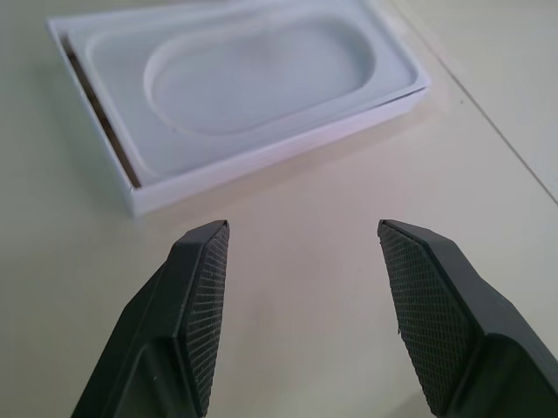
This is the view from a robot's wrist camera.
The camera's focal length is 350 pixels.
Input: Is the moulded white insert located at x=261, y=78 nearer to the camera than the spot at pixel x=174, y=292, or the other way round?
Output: Of the spot at pixel x=174, y=292 and the moulded white insert located at x=261, y=78, nearest the camera position is the spot at pixel x=174, y=292.
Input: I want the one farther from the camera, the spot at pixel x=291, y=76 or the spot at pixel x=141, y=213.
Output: Of the spot at pixel x=291, y=76 and the spot at pixel x=141, y=213, the one sitting further away is the spot at pixel x=291, y=76.
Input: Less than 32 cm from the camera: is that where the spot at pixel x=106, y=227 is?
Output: yes
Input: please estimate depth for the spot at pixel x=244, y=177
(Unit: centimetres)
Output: The distance from the camera to the spot at pixel x=244, y=177 comes out to 17.7 cm.
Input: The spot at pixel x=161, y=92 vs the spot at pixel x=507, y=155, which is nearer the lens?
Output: Looking at the spot at pixel x=161, y=92 and the spot at pixel x=507, y=155, what sits nearer the lens is the spot at pixel x=161, y=92.
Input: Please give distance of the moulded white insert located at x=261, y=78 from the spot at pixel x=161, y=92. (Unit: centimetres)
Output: The distance of the moulded white insert located at x=261, y=78 from the spot at pixel x=161, y=92 is about 5.8 cm.
